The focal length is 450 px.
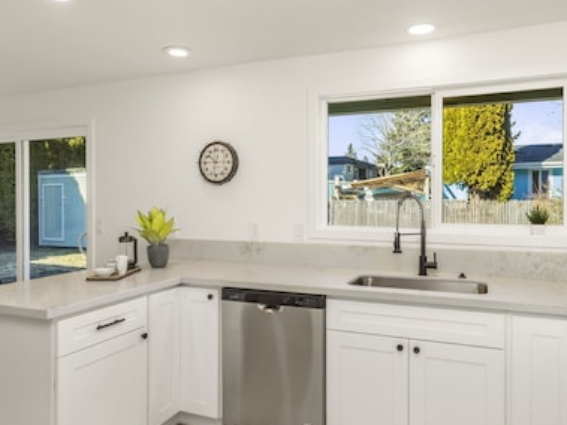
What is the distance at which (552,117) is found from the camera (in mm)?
2522

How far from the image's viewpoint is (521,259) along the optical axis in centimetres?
246

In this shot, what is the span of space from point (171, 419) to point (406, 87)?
2471 mm

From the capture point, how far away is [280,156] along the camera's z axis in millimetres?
3127

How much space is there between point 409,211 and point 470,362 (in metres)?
1.08

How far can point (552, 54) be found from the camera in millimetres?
2384

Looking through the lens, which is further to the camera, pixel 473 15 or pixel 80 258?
pixel 80 258

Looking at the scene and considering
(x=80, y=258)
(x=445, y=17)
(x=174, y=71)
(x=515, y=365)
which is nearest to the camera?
(x=515, y=365)

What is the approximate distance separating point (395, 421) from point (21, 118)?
12.9 ft

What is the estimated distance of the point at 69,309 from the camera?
1980mm

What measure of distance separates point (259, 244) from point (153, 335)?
98 centimetres

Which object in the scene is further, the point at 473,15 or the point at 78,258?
the point at 78,258

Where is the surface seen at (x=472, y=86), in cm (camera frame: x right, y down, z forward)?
(115, -77, 263)

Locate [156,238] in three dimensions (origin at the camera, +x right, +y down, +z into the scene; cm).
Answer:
(-85, 17, 307)

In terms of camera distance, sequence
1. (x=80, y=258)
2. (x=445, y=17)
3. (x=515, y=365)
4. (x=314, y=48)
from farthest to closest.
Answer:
1. (x=80, y=258)
2. (x=314, y=48)
3. (x=445, y=17)
4. (x=515, y=365)

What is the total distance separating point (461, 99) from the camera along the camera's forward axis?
8.86 ft

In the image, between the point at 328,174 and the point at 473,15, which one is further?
the point at 328,174

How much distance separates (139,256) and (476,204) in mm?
2516

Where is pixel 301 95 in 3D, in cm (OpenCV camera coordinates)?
(13, -82, 305)

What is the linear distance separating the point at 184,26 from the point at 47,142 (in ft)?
7.47

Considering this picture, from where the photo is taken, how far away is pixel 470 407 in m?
2.05

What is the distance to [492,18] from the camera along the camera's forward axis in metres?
2.32

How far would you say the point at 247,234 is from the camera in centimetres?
324
